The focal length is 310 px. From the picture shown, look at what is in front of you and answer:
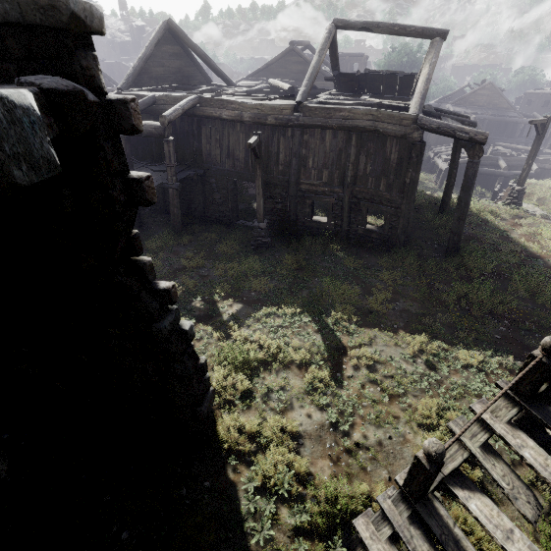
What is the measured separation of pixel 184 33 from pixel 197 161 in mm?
8408

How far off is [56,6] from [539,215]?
2116cm

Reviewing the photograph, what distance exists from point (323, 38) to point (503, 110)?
136ft

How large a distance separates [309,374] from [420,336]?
11.8 feet

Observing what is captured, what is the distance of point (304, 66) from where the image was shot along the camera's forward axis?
1021 inches

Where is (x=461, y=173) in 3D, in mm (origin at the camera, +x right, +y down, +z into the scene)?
(18265, -10079, 30430)

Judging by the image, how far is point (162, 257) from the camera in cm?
1333

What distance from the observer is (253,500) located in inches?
223

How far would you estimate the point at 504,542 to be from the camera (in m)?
4.30

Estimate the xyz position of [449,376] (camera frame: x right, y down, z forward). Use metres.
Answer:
(4.54, 2.63, 8.26)

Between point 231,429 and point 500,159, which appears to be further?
point 500,159

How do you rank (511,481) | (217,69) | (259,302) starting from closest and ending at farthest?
(511,481) → (259,302) → (217,69)

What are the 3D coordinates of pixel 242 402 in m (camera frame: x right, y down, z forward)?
(-0.79, 3.02, 7.63)

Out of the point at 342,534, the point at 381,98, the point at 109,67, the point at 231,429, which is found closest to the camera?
the point at 342,534

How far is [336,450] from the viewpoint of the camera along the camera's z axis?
265 inches

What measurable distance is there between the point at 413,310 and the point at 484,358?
2.37 metres

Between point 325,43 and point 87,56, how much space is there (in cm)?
1419

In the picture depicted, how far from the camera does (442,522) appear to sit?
472cm

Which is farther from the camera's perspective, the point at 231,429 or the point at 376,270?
the point at 376,270

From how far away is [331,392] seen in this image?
7.92 m

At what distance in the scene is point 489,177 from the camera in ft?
95.8

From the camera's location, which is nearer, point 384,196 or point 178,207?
point 384,196

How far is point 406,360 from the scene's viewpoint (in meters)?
8.70
